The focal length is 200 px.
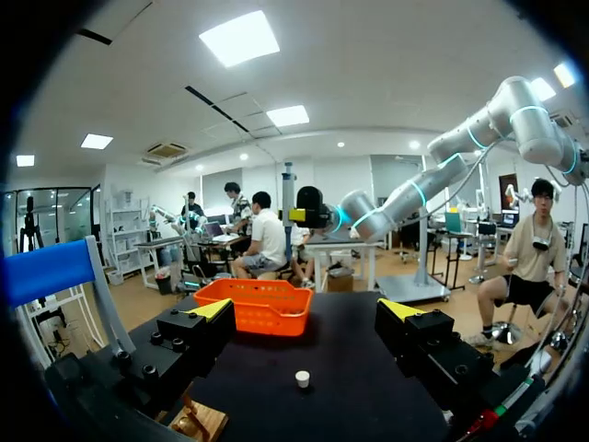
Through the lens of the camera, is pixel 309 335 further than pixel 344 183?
No

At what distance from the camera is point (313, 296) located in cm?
61.4

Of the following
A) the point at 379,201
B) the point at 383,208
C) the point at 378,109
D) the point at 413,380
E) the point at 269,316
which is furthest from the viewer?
the point at 379,201

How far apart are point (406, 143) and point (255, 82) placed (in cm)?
359.8

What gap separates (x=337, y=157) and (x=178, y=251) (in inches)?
199.57

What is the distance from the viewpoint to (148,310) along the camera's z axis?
5.616 ft

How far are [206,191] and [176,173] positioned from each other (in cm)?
132.8

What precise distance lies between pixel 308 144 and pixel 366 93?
81.87 inches

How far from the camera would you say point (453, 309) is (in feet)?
4.75

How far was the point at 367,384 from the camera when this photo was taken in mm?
232

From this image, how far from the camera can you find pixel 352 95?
219.8 centimetres

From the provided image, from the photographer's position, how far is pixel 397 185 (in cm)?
496.9

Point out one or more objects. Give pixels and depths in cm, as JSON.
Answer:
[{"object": "bin", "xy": [254, 318], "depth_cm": 39.7}]

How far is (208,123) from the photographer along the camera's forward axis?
2606 millimetres

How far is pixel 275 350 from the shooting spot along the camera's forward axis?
0.35 metres

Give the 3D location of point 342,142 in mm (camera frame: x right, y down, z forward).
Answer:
(865, -1941, 3957)

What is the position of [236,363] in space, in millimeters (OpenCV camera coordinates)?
(-132, 259, 300)

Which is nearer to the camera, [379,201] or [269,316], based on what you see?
[269,316]
